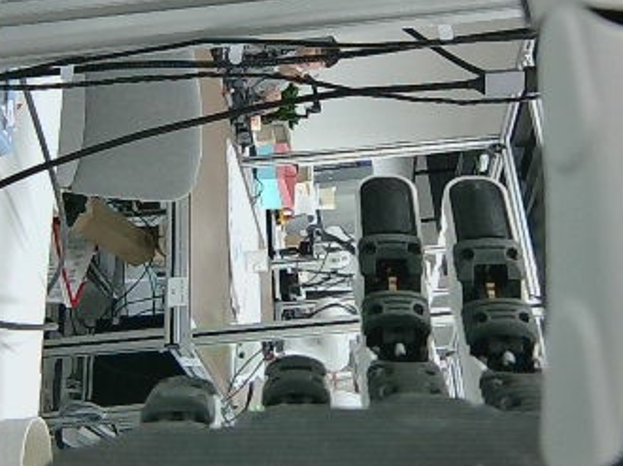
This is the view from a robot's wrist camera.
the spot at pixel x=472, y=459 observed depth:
3.6 inches.
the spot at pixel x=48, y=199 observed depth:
49.3 inches.
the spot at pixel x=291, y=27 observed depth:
20.5 inches.
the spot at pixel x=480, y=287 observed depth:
8.6 inches.
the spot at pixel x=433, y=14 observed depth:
20.6 inches.
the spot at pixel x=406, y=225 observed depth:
9.1 inches.
